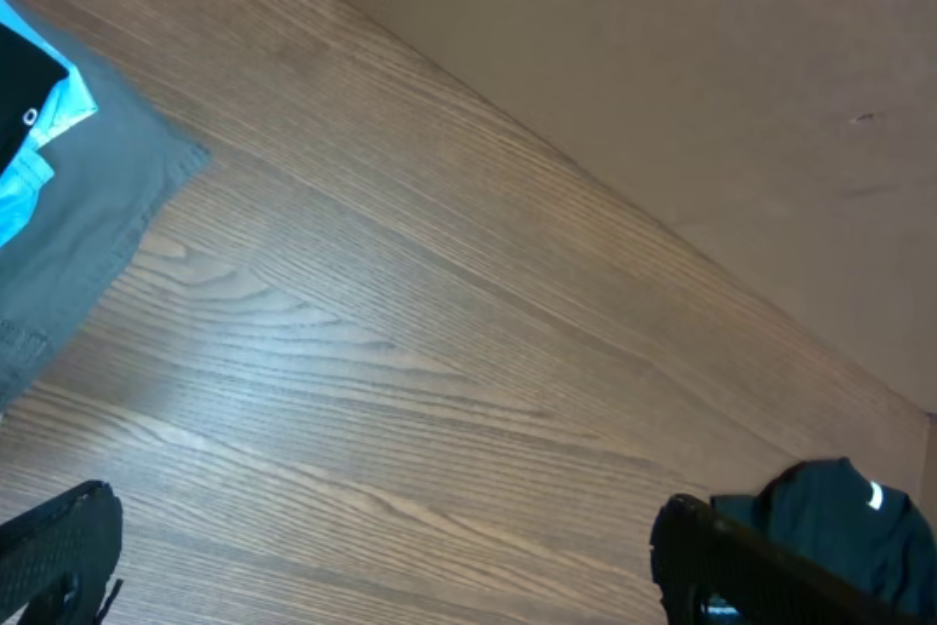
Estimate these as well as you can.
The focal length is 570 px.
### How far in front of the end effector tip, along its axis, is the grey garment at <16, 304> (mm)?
Looks like 215 millimeters.

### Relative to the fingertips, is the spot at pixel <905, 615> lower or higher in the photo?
In the photo, the spot at pixel <905, 615> appears lower than the fingertips.

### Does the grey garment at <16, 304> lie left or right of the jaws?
That's left.

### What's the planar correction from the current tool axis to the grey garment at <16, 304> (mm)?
Go 212 millimeters to the left and 62 millimeters down.

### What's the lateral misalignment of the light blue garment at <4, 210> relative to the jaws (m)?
Maybe 0.214 meters to the left.

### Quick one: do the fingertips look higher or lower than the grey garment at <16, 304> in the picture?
In the picture, the fingertips appear lower than the grey garment at <16, 304>.

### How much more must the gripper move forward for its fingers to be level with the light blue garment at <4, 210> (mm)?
Looks like 232 millimeters.

